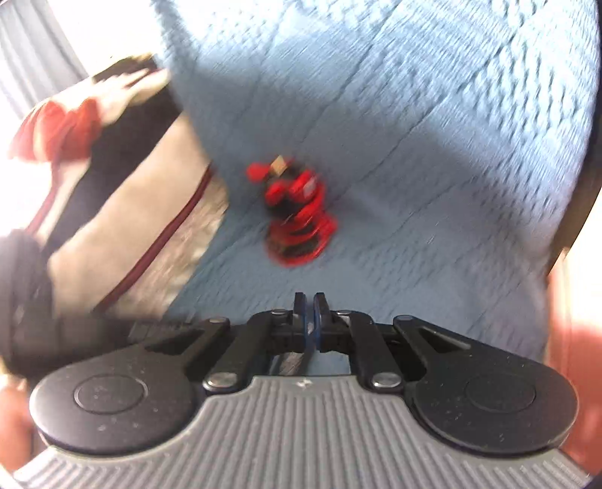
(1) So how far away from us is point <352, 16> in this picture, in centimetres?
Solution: Point <352, 16> sits about 15.2 centimetres away.
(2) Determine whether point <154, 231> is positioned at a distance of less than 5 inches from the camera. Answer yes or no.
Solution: No
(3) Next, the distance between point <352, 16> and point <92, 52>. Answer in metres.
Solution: My estimate is 2.132 metres.
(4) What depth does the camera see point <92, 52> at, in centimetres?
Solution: Roughly 123.5 centimetres from the viewpoint.
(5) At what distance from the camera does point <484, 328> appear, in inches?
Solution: Approximately 7.5 inches.
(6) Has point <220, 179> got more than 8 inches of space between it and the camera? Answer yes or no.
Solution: Yes
